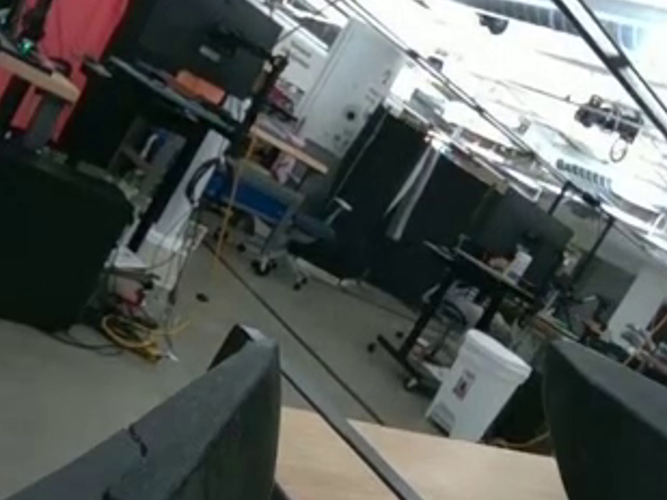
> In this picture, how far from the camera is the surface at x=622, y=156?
about 487 cm
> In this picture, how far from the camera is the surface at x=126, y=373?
about 273 cm
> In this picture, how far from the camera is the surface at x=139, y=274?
about 338 cm
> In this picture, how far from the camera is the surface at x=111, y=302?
about 319 cm
